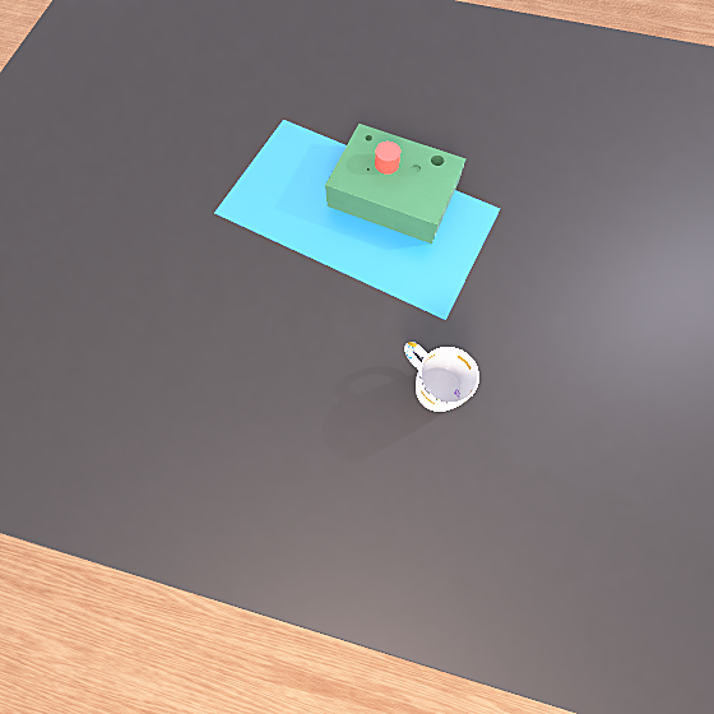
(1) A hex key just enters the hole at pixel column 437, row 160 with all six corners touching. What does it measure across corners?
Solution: approx. 20 mm
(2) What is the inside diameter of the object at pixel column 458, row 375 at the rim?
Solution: approx. 67 mm
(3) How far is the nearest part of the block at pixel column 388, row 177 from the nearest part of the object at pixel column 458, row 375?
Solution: approx. 184 mm
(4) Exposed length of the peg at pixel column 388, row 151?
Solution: approx. 26 mm
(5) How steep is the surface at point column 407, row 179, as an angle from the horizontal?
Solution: approx. 1 deg
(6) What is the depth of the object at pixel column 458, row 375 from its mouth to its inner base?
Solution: approx. 67 mm
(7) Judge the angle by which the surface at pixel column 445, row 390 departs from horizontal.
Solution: approx. 0 deg
